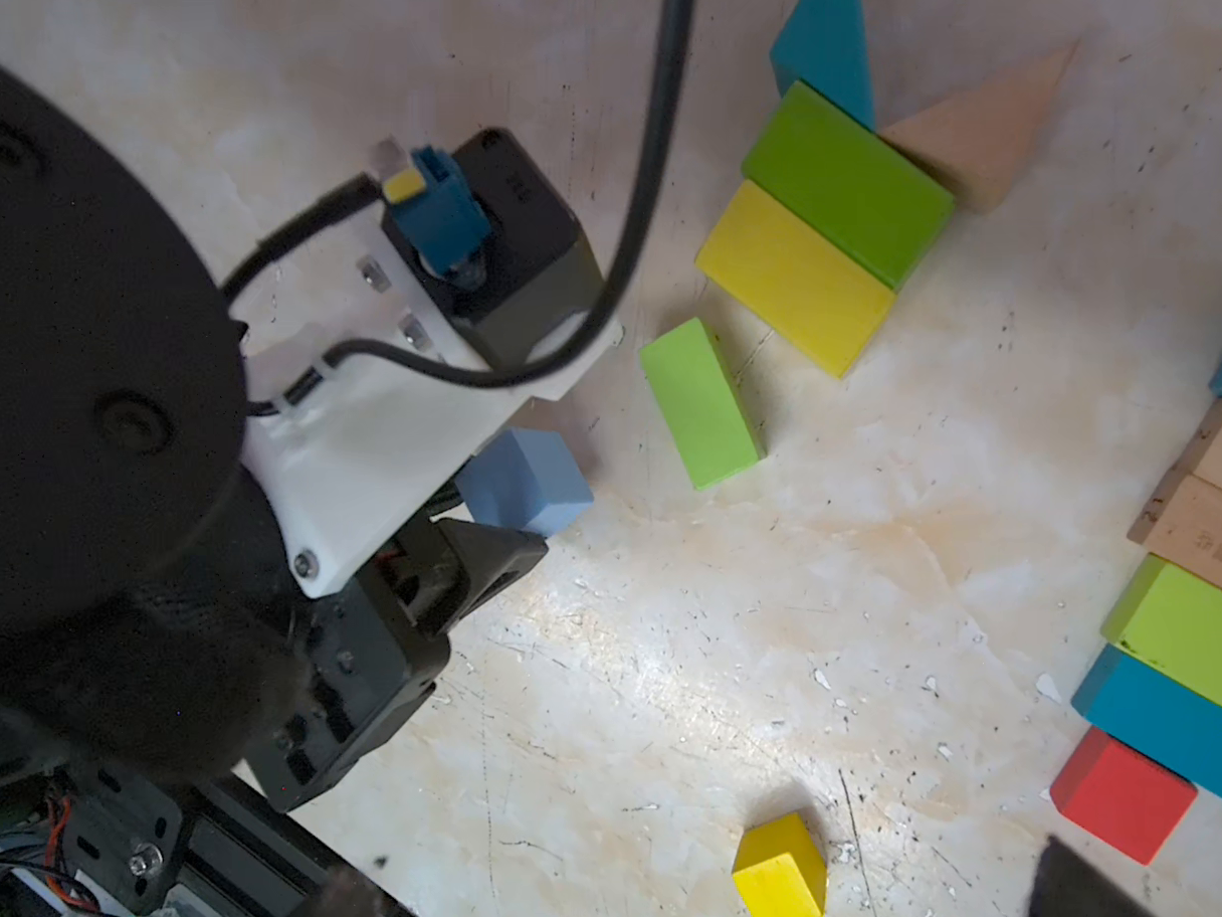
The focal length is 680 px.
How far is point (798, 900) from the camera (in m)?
0.239
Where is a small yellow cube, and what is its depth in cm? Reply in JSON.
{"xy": [778, 863], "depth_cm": 24.0}
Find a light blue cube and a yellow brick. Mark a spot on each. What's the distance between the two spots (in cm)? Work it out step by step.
Light blue cube: pixel (524, 486), depth ≈ 23.5 cm
Yellow brick: pixel (765, 255), depth ≈ 21.5 cm
Difference in the image plane ≈ 10.6 cm
Depth difference = 23.5 − 21.5 = 2.0 cm
Total distance = √(difference in the image plane² + depth difference²) = √(10.6² + 2.0²) = 10.8 cm
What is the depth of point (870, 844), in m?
0.257
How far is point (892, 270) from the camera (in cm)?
20.6
